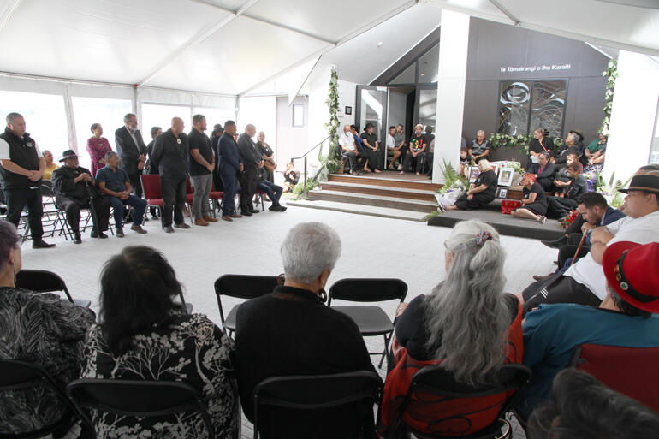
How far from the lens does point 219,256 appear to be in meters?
5.34

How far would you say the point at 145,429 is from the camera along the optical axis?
4.63 feet

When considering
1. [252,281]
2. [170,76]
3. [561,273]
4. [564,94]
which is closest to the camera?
[252,281]

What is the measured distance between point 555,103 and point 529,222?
572cm

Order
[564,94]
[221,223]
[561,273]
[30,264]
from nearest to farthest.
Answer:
[561,273]
[30,264]
[221,223]
[564,94]

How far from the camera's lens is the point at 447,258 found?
5.49 feet

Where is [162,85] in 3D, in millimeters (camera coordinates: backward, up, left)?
(-8969, 2866, 3569)

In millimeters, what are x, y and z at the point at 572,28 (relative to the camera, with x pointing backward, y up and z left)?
(-6125, 2780, -3547)

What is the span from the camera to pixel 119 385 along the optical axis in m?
1.28

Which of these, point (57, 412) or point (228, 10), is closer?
point (57, 412)

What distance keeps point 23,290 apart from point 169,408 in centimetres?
82

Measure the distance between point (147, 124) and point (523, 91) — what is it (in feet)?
31.1

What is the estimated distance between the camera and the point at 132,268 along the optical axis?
139 centimetres

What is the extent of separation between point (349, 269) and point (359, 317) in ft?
7.99

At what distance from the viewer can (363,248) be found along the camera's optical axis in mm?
5871

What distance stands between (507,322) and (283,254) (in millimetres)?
866

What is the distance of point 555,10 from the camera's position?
5.62 metres

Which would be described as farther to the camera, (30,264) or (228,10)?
(228,10)

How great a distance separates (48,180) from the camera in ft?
22.2

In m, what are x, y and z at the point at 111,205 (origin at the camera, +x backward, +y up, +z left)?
(-6.22, 0.20, 3.22)

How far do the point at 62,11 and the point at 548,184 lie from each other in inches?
332

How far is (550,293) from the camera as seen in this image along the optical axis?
274 centimetres

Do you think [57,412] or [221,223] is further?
[221,223]
